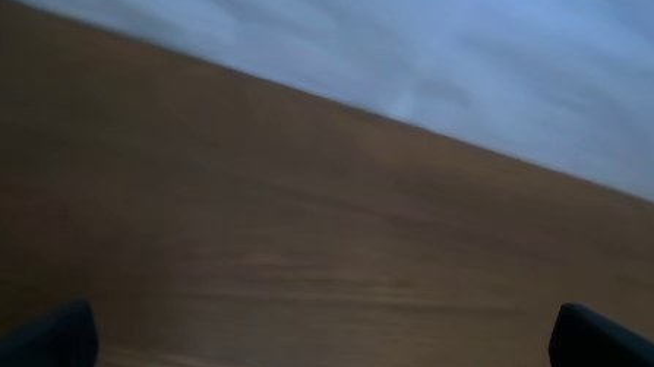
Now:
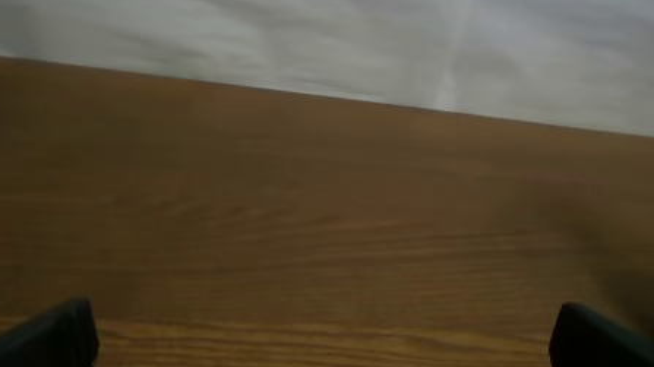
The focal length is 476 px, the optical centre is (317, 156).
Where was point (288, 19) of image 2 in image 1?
[260, 14]
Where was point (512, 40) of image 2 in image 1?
[475, 77]
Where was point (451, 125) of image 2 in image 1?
[393, 140]
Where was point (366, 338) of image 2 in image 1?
out of view
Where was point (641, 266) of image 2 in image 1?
[476, 333]
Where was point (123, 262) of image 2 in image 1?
[51, 277]
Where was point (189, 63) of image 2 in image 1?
[159, 30]
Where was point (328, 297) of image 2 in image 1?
[204, 333]
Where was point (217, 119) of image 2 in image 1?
[170, 108]
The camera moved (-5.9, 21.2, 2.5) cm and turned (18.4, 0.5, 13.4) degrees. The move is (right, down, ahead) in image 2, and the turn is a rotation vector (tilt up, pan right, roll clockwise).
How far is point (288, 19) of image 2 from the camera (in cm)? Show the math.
Same point in image 1: (260, 14)
Lens distortion: small
Corrected for the turn = (260, 14) rotated by (-18.4, -0.5, -13.4) degrees = (245, 186)
Disparity in y = 186 − 19 = 167 px
Pixels from centre = 186 − 156 = 30 px
Depth = (focal length × move down − pixels from centre × move ahead) ÷ disparity = (476 × 21.2 − 30 × 2.5) ÷ 167 = (10091.2 − 75) ÷ 167 = 10016.2 ÷ 167 = 60.0 cm
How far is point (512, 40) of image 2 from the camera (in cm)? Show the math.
Same point in image 1: (475, 77)
Lens distortion: small
Corrected for the turn = (475, 77) rotated by (-18.4, -0.5, -13.4) degrees = (464, 196)
Disparity in y = 196 − 40 = 156 px
Pixels from centre = 196 − 156 = 40 px
Depth = (focal length × move down − pixels from centre × move ahead) ÷ disparity = (476 × 21.2 − 40 × 2.5) ÷ 156 = (10091.2 − 100) ÷ 156 = 9991.2 ÷ 156 = 64.0 cm
